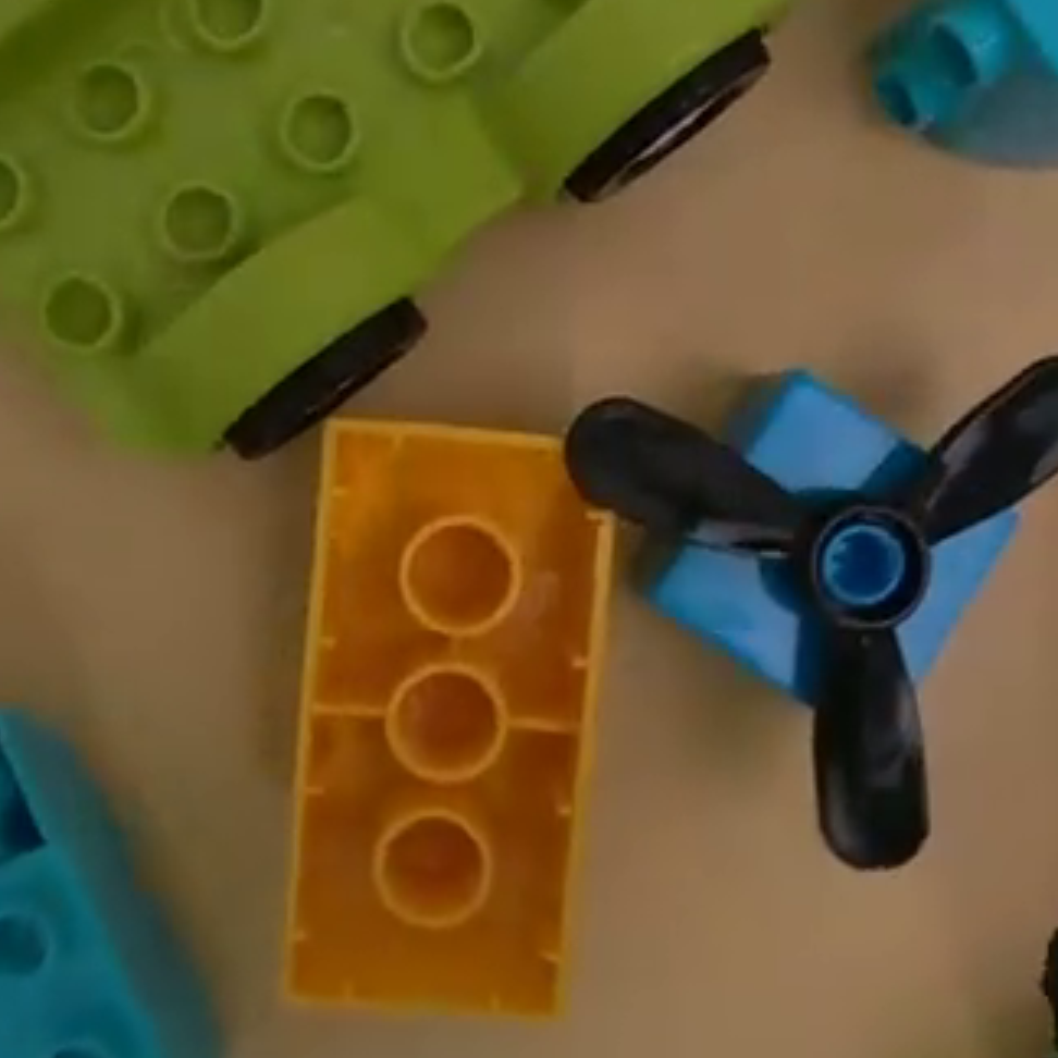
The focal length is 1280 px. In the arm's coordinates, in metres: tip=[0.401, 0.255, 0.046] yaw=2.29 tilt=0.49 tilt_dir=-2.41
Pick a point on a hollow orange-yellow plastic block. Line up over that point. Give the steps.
Hollow orange-yellow plastic block: pixel (458, 589)
Going straight down, the gripper lands at: (484, 806)
Offset right in the image: about -0.003 m
Offset up in the image: about 0.024 m
Image right, in the arm's axes = (cos(yaw), sin(yaw)) = (cos(2.29), sin(2.29)) = (-0.659, 0.752)
Image up, in the arm's axes = (-sin(yaw), cos(yaw)) = (-0.752, -0.659)
Move = offset right * image right + offset up * image up = -0.003 * (-0.659, 0.752) + 0.024 * (-0.752, -0.659) = (-0.016, -0.018) m
New position = tip + move = (0.401, 0.255) + (-0.016, -0.018) = (0.385, 0.237) m
Distance to move = sqrt((-0.016)^2 + (-0.018)^2) = 0.024 m
Already lined up (within 0.02 m)? 0.024 >= 0.02, so no
